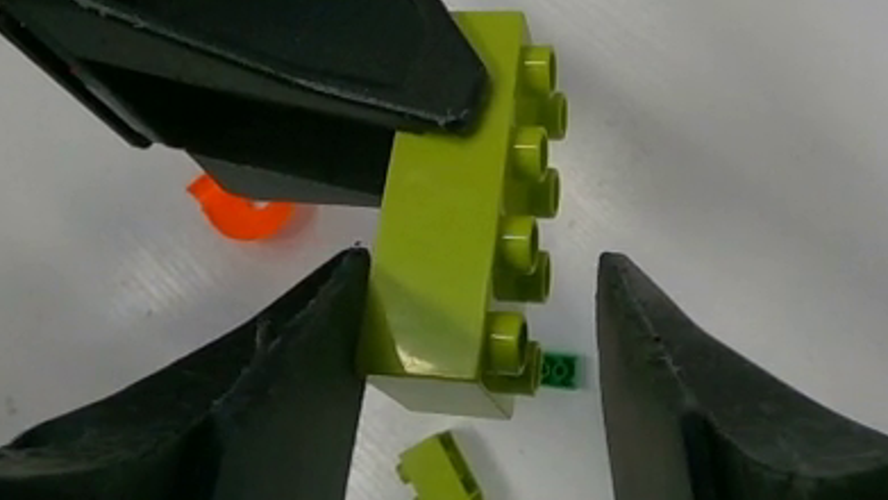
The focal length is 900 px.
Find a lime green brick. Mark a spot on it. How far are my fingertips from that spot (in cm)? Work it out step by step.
Where the fingertips would meet: at (481, 273), depth: about 14.9 cm
Lime green brick: at (446, 346), depth: about 13.1 cm
Forward = object depth - fingertip depth = 13.1 - 14.9 = -1.8 cm
Right of the fingertips: about -0.5 cm
Down from the fingertips: about 0.9 cm
Distance = sqrt(forward^2 + right^2 + down^2) = sqrt((-1.8)^2 + (-0.5)^2 + 0.9^2) = 2.1 cm
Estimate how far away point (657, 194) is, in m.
0.43
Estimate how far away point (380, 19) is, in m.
0.15
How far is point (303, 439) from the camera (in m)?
0.11
